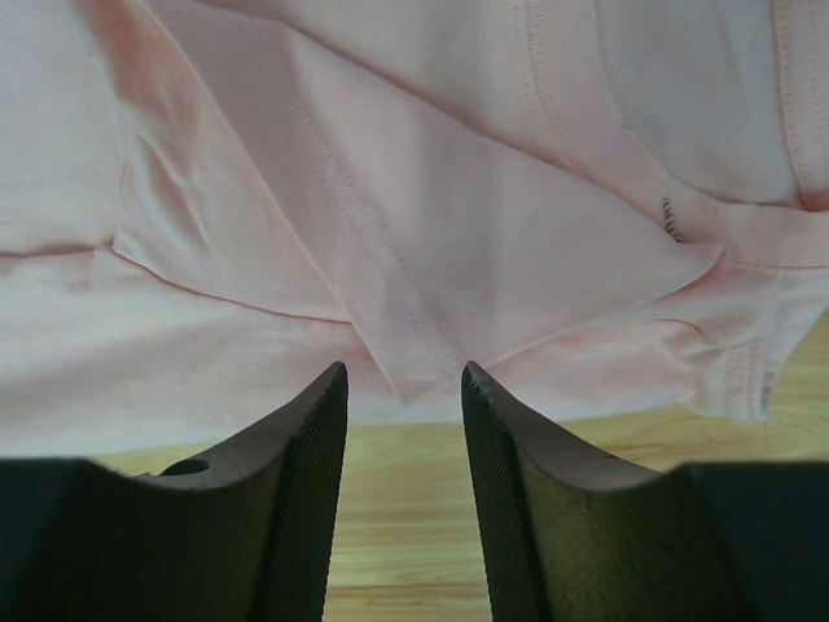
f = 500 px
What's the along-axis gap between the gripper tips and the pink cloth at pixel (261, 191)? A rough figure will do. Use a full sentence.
The approach depth from the fingertips to the pink cloth at pixel (261, 191) is about 6 cm.
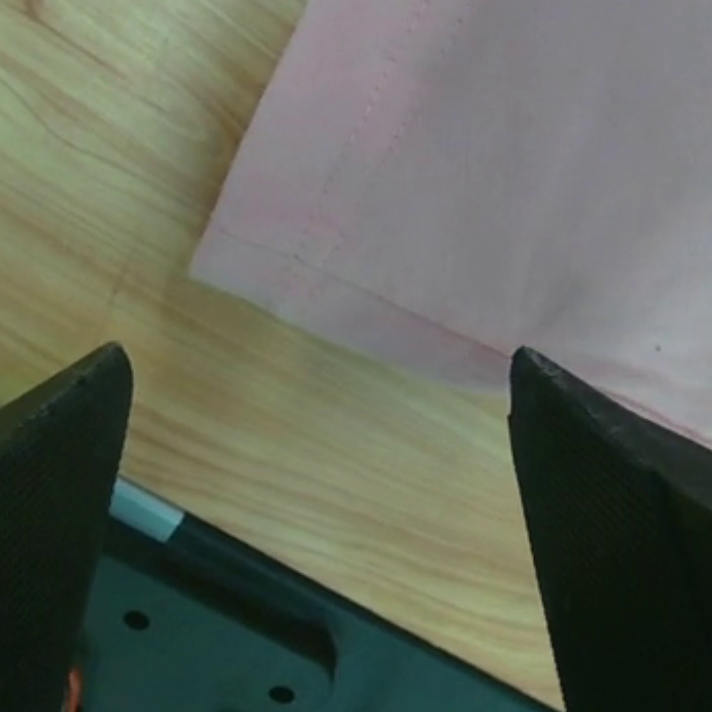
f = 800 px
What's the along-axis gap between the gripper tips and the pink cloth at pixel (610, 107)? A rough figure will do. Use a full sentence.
The approach depth from the fingertips to the pink cloth at pixel (610, 107) is about 3 cm.
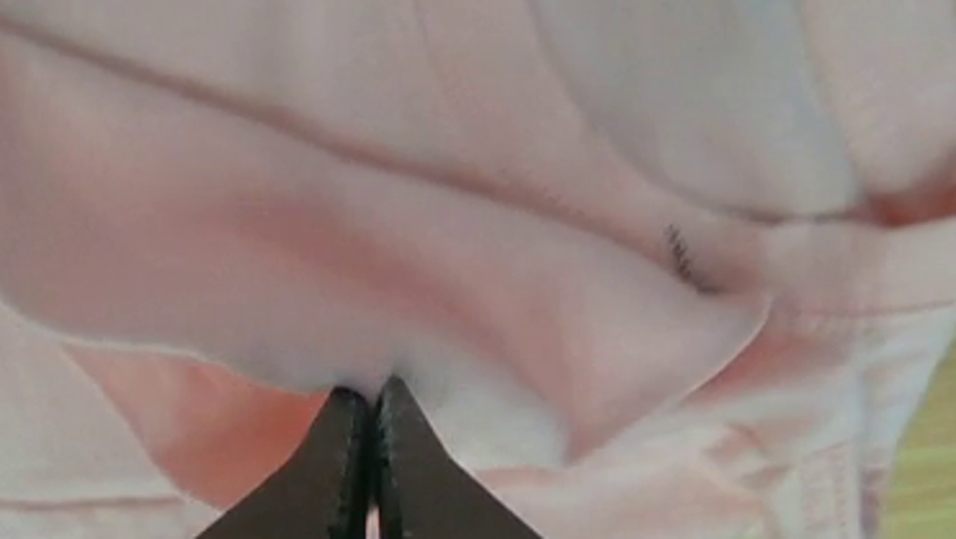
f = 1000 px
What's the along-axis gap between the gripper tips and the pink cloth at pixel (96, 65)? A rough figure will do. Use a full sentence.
The approach depth from the fingertips to the pink cloth at pixel (96, 65) is about 6 cm.
